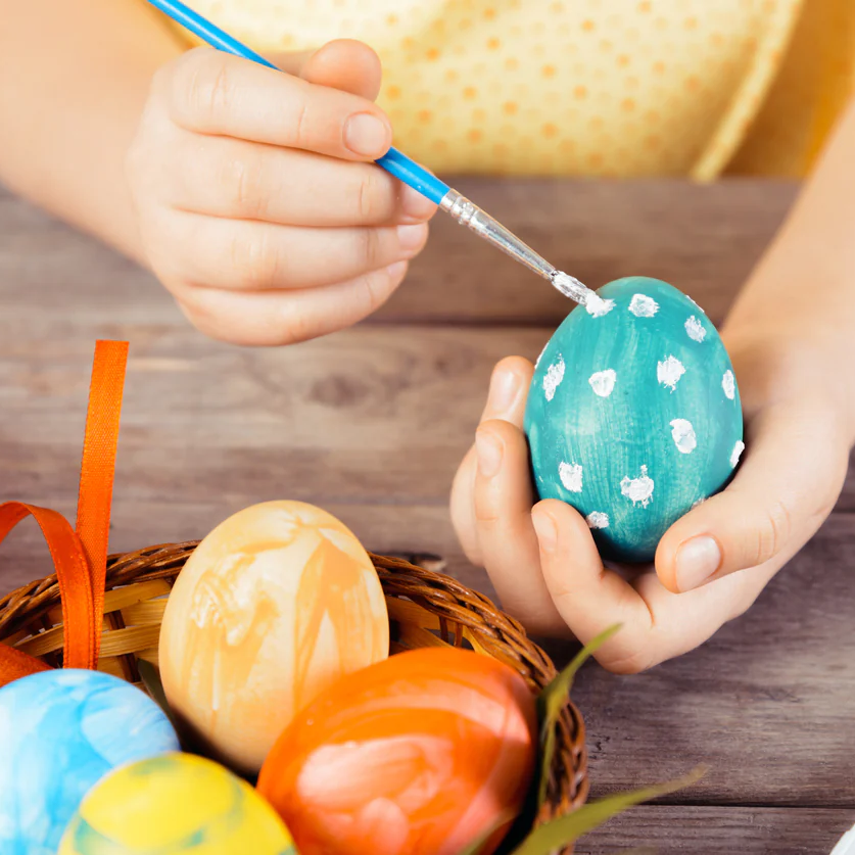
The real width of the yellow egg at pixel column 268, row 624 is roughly 5.0 centimeters.
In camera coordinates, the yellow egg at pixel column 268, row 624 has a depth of 27.1 centimeters.
